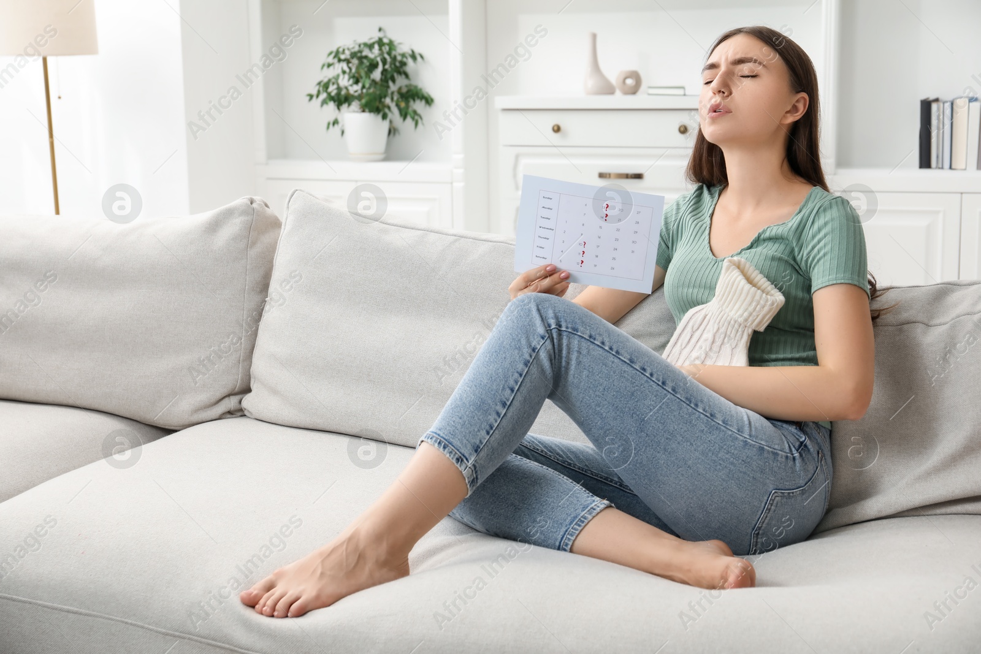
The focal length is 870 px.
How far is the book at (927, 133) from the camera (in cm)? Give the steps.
Edges: (929, 98), (921, 168)
Actual size ≈ 24.2 cm
Apparent size = √((929 − 921)² + (168 − 98)²) = 70 px
Distance from the camera = focal length × actual size ÷ apparent size = 870 × 24.2 ÷ 70 = 300.8 cm
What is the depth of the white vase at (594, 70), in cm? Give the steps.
Edges: (590, 33), (612, 94)
Actual size ≈ 24.7 cm
Apparent size = √((612 − 590)² + (94 − 33)²) = 65 px
Distance from the camera = focal length × actual size ÷ apparent size = 870 × 24.7 ÷ 65 = 330.6 cm
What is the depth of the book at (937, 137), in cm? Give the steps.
Edges: (936, 98), (936, 168)
Actual size ≈ 23.9 cm
Apparent size = 168 − 98 = 70 px
Distance from the camera = focal length × actual size ÷ apparent size = 870 × 23.9 ÷ 70 = 297.0 cm
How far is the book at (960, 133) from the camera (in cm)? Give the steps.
Edges: (961, 97), (958, 169)
Actual size ≈ 24.1 cm
Apparent size = √((961 − 958)² + (169 − 97)²) = 72 px
Distance from the camera = focal length × actual size ÷ apparent size = 870 × 24.1 ÷ 72 = 291.2 cm
